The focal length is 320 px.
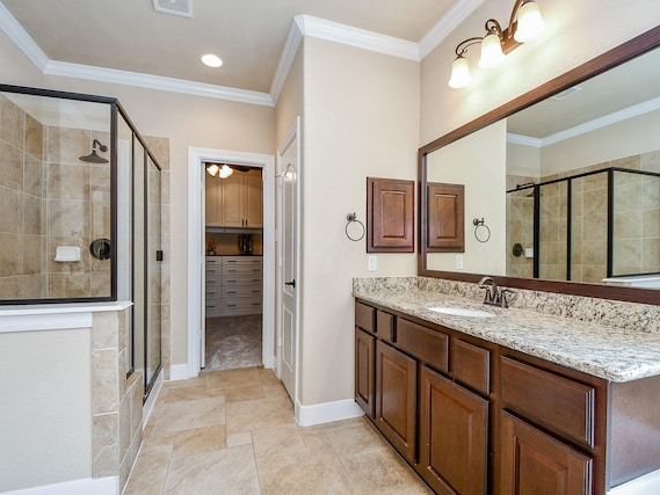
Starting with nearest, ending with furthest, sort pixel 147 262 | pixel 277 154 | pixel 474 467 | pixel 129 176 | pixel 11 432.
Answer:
pixel 474 467
pixel 11 432
pixel 129 176
pixel 147 262
pixel 277 154

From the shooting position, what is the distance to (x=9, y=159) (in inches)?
88.5

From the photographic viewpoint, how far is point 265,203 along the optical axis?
327 cm

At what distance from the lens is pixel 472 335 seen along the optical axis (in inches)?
49.7

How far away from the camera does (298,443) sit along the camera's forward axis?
2.03 m

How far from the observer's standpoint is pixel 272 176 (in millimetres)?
3322

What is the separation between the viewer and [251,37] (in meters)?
2.38

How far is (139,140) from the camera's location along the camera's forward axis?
242 cm

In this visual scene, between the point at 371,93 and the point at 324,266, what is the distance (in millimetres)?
1345

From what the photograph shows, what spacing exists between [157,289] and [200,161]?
1277 mm

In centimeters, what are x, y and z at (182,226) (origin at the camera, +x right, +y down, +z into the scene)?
(-142, -20, 307)

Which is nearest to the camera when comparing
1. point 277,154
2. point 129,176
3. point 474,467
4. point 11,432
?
point 474,467

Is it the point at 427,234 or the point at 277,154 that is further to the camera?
the point at 277,154

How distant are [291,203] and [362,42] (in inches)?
51.4

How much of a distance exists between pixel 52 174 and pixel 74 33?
1.07m

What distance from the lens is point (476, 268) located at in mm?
2020

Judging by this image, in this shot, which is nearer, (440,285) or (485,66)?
(485,66)

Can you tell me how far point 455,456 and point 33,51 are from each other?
3.96 meters

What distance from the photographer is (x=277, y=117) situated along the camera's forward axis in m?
3.18

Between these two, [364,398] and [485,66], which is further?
[364,398]

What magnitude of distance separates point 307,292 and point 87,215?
177 centimetres

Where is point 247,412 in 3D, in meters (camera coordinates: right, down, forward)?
(-0.62, 1.25, 2.42)

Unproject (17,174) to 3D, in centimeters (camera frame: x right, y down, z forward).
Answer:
(-225, -53, 232)
